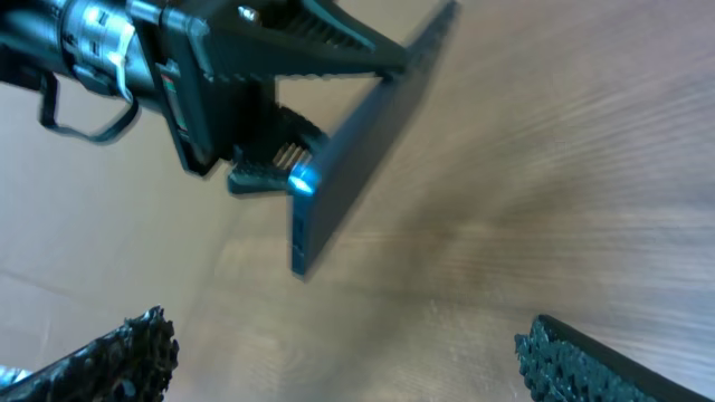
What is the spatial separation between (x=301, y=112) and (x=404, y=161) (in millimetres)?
544

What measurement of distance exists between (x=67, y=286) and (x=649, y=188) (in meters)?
0.921

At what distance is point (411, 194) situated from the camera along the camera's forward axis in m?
0.437

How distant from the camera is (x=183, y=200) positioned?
34.39 inches

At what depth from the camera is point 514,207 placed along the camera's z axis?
31.9 centimetres

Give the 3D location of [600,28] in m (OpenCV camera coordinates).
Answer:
(0.236, -0.164, 0.343)

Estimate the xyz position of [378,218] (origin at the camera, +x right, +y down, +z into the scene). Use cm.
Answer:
(3.1, 2.4, 46.6)

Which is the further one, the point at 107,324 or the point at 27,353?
the point at 107,324

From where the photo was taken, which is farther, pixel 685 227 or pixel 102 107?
pixel 102 107

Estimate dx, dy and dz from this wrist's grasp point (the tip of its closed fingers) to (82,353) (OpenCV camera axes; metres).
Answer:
(-0.051, -0.006, -0.027)

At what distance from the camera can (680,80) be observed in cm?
26.4

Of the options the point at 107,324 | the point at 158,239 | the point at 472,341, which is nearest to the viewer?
the point at 472,341

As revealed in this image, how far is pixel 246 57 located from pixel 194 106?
0.038 metres

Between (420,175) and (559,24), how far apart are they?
0.221 m

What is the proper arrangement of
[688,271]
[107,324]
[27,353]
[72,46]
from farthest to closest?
[107,324], [27,353], [688,271], [72,46]

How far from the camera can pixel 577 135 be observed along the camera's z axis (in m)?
0.307

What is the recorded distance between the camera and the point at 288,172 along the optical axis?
20.0cm

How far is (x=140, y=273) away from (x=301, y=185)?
0.825m

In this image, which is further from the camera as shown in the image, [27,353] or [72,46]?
[27,353]

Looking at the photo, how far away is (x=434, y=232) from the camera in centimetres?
37.9

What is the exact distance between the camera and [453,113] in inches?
17.91

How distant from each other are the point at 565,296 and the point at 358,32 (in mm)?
225

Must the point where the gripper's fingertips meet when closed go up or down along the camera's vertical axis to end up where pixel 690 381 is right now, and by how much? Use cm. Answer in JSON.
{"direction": "down", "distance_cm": 6.0}

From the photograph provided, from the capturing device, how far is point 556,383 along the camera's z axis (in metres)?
0.082

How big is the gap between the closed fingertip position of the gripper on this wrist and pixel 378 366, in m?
0.283

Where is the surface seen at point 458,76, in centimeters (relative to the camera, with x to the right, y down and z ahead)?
(14.1, -16.6, 48.7)

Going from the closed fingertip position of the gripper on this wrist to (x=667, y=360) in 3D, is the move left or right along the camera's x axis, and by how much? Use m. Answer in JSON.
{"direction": "right", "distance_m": 0.172}
